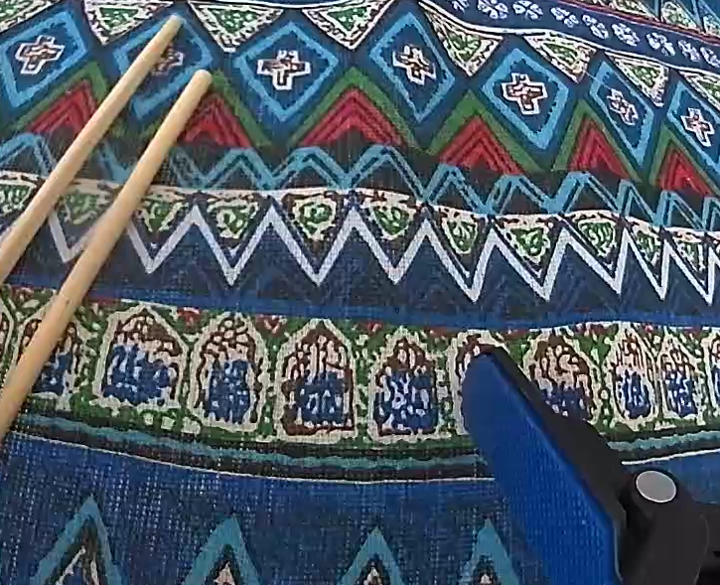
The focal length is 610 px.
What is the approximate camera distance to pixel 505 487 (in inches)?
3.92

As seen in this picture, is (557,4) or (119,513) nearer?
(119,513)

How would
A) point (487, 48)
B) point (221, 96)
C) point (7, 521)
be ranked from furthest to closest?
point (487, 48)
point (221, 96)
point (7, 521)

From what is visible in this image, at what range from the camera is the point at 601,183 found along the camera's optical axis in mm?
160

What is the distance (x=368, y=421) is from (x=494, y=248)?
5.2cm

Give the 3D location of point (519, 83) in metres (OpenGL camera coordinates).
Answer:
(0.051, 0.060, -0.174)

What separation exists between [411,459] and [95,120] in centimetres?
10.7

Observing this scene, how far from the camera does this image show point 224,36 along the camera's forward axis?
0.161 m

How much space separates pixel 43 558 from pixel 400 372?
7.8 cm

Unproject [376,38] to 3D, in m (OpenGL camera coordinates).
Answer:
(0.007, 0.072, -0.167)

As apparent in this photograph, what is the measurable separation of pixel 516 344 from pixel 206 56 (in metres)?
0.111

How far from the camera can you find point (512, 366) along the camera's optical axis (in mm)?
106

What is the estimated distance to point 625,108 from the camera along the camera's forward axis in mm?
179

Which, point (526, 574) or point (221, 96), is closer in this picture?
point (526, 574)

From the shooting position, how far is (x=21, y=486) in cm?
9.9

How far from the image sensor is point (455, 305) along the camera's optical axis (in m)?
0.135

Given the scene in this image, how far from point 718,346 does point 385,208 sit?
0.099 metres

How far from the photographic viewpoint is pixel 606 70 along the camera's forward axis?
18.6 centimetres

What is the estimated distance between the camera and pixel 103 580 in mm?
96

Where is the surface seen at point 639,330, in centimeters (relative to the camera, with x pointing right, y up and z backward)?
(7.0, -1.2, -14.2)

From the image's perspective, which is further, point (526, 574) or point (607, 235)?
point (607, 235)

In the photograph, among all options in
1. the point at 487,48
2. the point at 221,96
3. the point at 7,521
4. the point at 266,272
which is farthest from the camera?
the point at 487,48

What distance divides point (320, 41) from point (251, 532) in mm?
131
